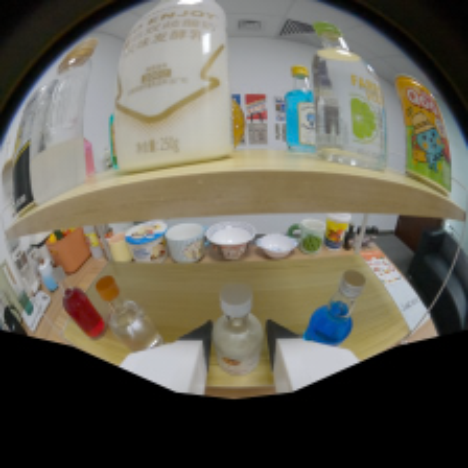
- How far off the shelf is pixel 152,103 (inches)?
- Its height is 7.6 inches.
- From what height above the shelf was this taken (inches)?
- The camera is at 6.8 inches.
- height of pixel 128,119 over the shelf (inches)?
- Its height is 7.5 inches.
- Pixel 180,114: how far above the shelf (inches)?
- Its height is 7.4 inches.
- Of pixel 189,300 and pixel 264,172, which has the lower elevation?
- Pixel 189,300 is lower.
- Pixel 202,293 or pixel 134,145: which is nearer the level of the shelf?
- Pixel 202,293 is lower.
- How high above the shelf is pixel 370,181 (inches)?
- Its height is 6.6 inches.
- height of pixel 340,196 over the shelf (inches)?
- Its height is 6.4 inches.
